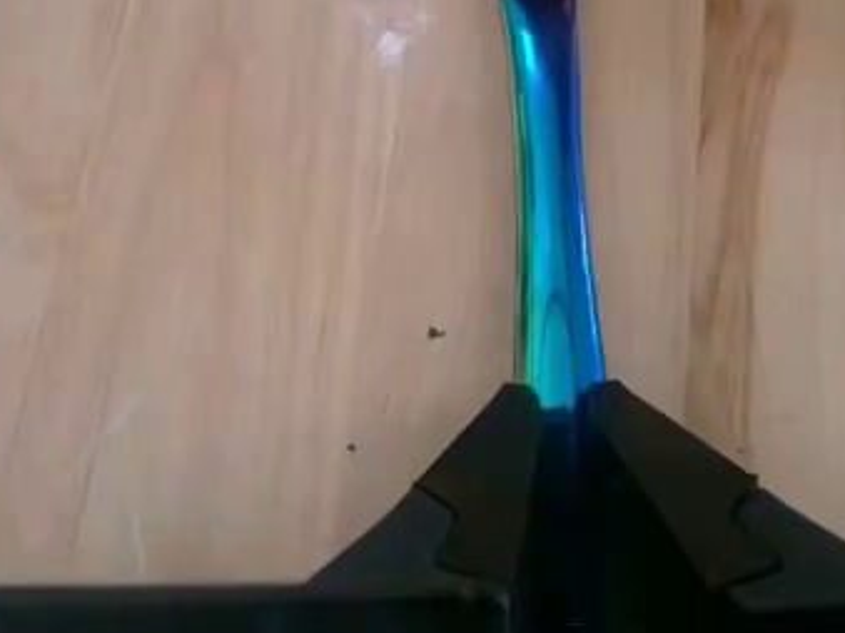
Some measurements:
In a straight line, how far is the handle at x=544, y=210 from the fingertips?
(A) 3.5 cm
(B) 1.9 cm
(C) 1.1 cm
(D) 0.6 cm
(A)
